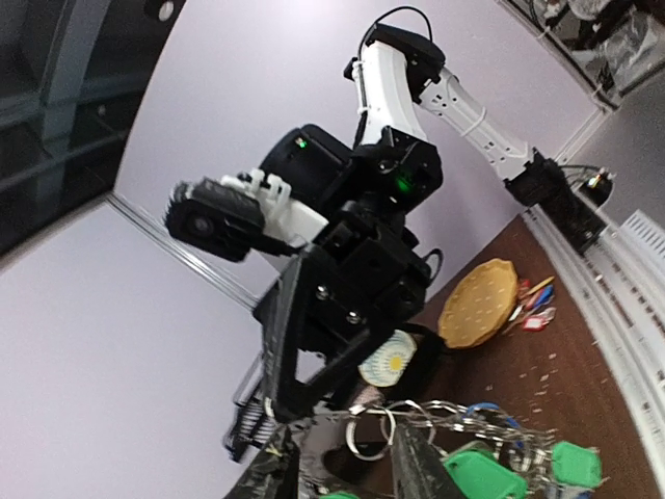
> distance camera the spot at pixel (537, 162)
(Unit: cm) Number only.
46.4
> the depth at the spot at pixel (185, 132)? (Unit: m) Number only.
0.806
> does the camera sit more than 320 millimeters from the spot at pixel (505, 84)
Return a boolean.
true
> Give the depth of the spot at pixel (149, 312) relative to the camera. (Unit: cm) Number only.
81.5
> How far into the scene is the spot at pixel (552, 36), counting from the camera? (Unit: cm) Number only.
52.4
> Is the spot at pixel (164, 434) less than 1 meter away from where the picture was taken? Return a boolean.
true
